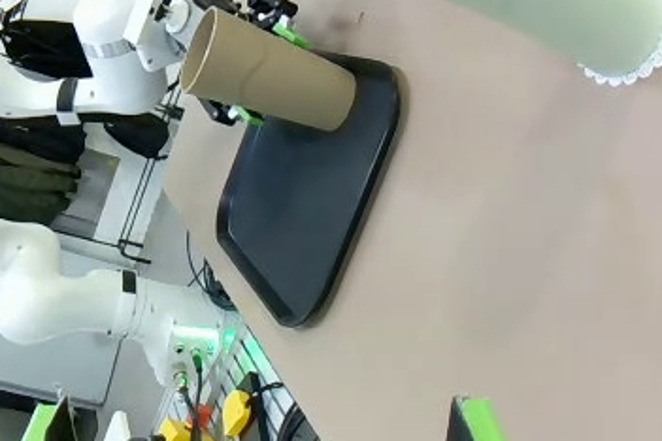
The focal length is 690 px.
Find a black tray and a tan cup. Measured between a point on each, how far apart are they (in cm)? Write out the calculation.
Black tray: pixel (302, 183), depth ≈ 71.5 cm
Tan cup: pixel (244, 66), depth ≈ 60.7 cm
Difference across the image ≈ 11.7 cm
Depth difference = 71.5 - 60.7 = 10.8 cm
Distance = sqrt(difference across the image^2 + depth difference^2) = sqrt(11.7^2 + 10.8^2) = 15.9 cm
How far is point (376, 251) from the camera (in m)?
0.557
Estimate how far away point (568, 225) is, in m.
0.373
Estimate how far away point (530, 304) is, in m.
0.385
